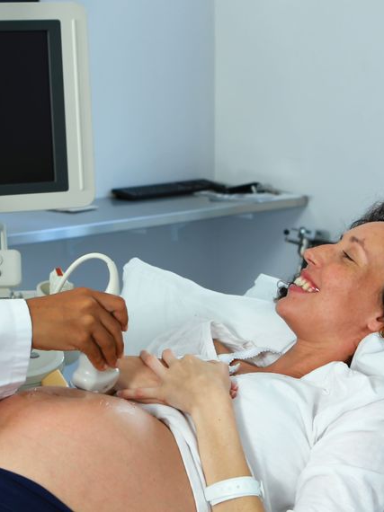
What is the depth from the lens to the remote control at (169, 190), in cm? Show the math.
Opposite edges: (111, 196), (223, 184)
Actual span across the line of sight ~ 38.4 cm
Span in the image = sqrt((223 - 111)**2 + (196 - 184)**2) = 113 px
Focal length ~ 960 px
Depth = focal length * actual span / span in the image = 960 * 38.4 / 113 = 326.2 cm
